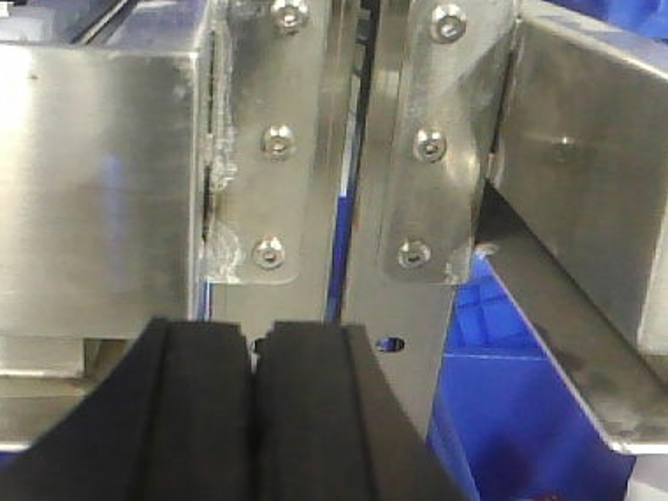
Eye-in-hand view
1. Can you tell how far point (51, 320) is from the camera? A rough figure will do. Tell me briefly.
The depth of point (51, 320) is 19 centimeters.
2. For this image, determine the depth of point (494, 229). A rough figure will do. Tell me briefly.
In camera coordinates, point (494, 229) has a depth of 35 centimeters.
3. I need to know which of the bolted steel uprights @ (285, 127) and point (255, 493) is farther from the camera. Answer in a sentence.
Between the bolted steel uprights @ (285, 127) and point (255, 493), the greater distance from the camera belongs to the bolted steel uprights @ (285, 127).
4. Looking at this photo, what's the depth of point (616, 480)? A rough figure will do. Answer in a sentence.
Relative to the camera, point (616, 480) sits at a depth of 98 centimeters.
5. Depth-wise, how much farther is point (290, 87) than point (294, 500)? A rough figure will do. Answer in a sentence.
Subtracting the depth of point (294, 500) from that of point (290, 87) gives 23 centimeters.
